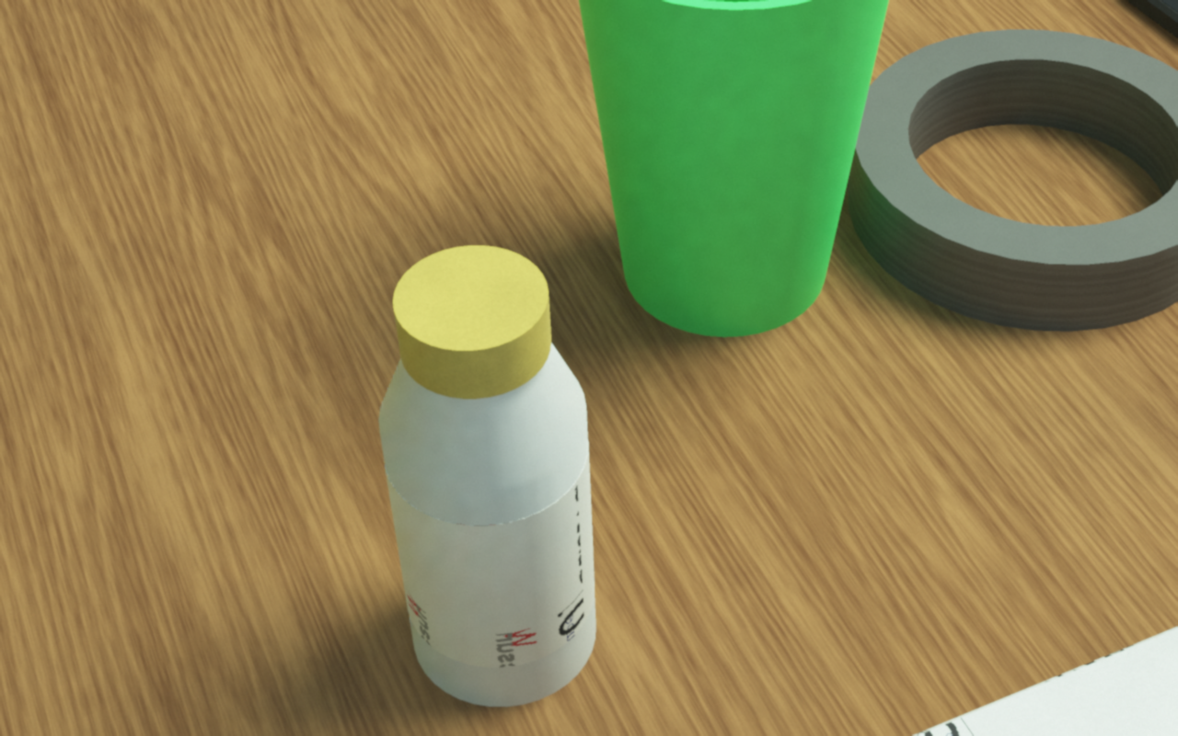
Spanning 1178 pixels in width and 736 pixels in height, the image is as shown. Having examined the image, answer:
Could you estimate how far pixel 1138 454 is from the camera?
0.463m

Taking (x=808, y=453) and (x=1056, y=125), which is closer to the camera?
(x=808, y=453)

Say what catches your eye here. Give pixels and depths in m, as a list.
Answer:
- bottle (489,480): 0.362 m

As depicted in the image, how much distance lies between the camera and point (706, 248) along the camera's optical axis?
1.547 feet

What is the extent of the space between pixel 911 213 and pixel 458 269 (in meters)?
0.176

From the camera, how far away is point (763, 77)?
1.398 feet

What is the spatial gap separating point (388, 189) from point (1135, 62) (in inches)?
8.76

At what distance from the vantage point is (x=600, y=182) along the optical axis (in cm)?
54.6

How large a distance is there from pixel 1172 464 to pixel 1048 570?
49 millimetres

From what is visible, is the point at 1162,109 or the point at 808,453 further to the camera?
the point at 1162,109

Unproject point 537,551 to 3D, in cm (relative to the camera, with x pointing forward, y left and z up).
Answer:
(38.1, 1.1, -3.8)

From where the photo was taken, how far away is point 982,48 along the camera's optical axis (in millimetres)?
548

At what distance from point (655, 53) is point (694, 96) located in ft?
0.046

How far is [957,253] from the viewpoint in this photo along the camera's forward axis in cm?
48.8

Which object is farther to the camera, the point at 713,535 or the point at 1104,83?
the point at 1104,83

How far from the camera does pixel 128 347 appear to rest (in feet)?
1.647

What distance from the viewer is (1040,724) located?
0.327 metres

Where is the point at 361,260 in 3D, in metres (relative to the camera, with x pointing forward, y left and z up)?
(0.524, 0.065, 0.030)
